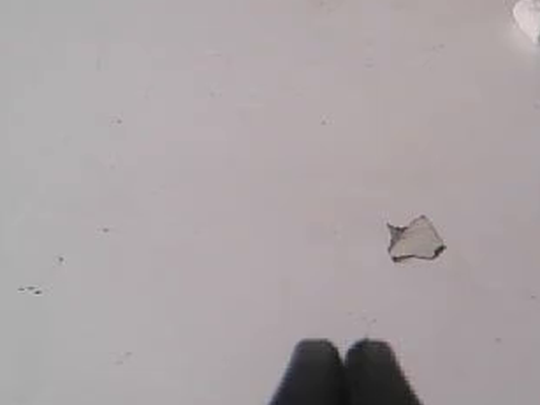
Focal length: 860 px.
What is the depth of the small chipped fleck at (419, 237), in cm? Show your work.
Real size ≈ 1.9 cm
Edge pixels: (388, 239), (439, 236)
Size in pixels = √((439 − 388)² + (239 − 236)²) = 51 px
Distance from the camera = focal length × real size ÷ size in pixels = 860 × 1.9 ÷ 51 = 32.0 cm
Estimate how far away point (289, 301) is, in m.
0.301
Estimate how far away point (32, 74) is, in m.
0.417
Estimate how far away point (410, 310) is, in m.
0.294
